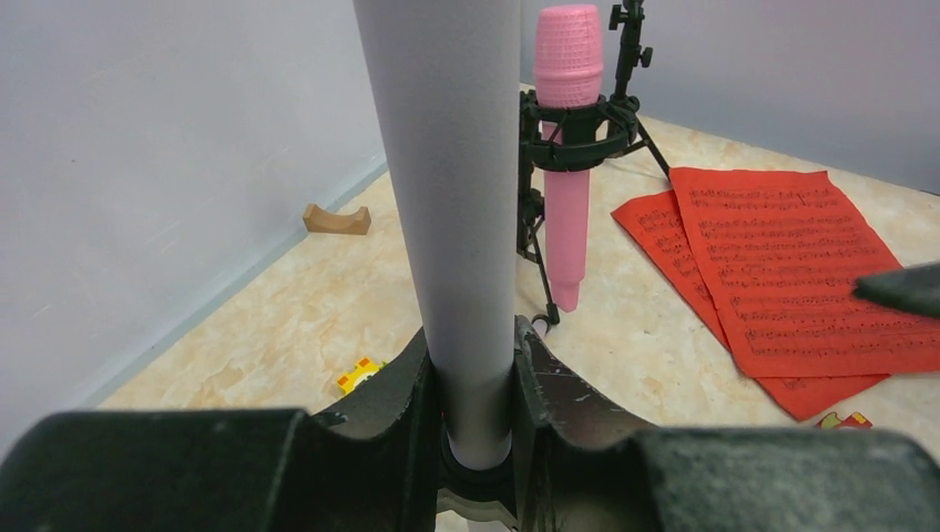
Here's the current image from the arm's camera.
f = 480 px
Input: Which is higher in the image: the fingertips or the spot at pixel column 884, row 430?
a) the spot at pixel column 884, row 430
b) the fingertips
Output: b
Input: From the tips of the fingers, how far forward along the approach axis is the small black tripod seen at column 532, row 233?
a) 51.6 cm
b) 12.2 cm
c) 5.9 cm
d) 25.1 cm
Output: d
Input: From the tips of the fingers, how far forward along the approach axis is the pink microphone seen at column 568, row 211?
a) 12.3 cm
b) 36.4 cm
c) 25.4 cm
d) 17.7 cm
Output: d
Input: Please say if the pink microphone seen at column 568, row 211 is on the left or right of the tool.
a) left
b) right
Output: b
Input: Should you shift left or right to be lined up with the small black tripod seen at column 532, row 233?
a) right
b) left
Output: a
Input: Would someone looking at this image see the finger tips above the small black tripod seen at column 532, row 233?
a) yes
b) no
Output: b
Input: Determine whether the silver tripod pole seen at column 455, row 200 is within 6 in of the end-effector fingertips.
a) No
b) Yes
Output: b
